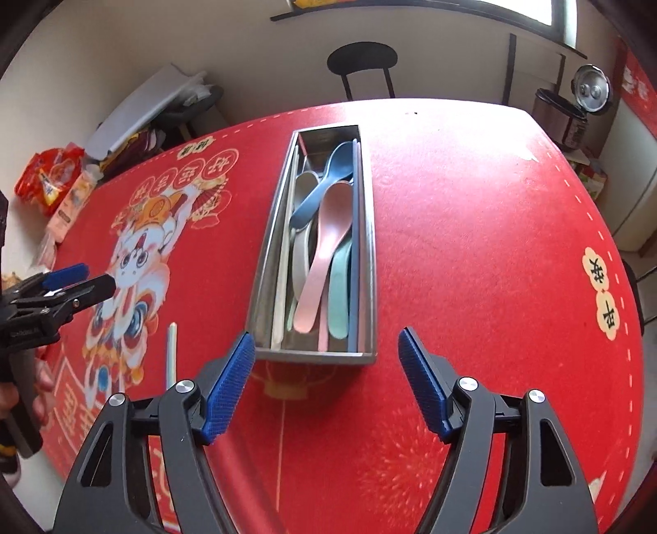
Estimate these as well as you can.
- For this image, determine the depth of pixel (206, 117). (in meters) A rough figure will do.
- About 0.96 m.
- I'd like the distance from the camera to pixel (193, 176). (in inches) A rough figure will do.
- About 15 in.
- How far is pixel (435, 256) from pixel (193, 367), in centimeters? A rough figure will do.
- About 26 cm.
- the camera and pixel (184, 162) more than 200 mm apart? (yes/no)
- Yes.
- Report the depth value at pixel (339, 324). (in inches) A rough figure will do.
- About 8 in.
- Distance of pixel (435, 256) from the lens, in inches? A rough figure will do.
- About 9 in.
